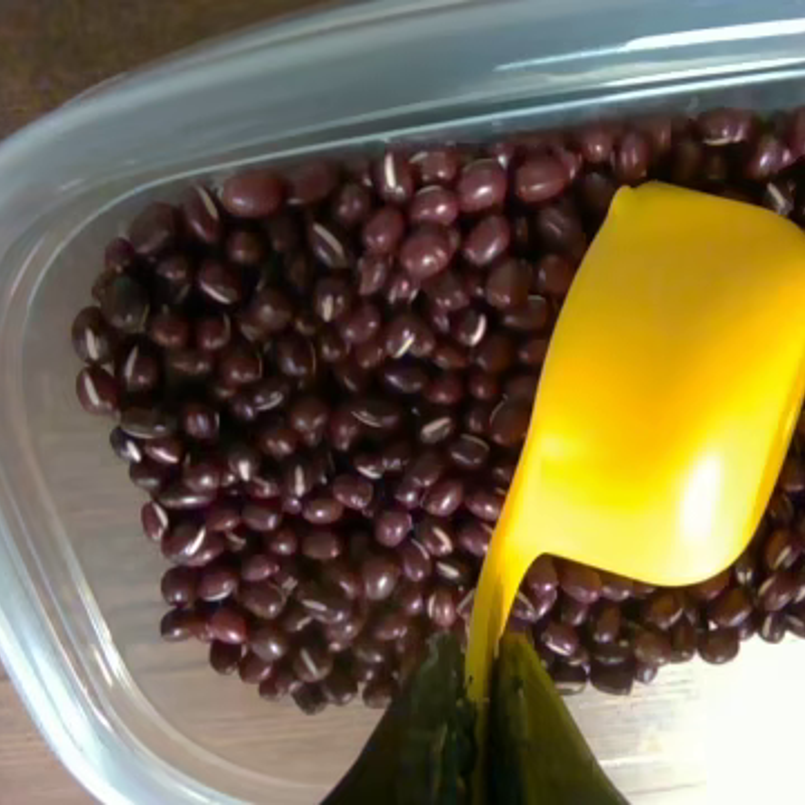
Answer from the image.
side offset from the fingertips to the yellow scoop = 3 centimetres to the right.
the yellow scoop vertical offset from gripper line, tool frame = 3 centimetres up.
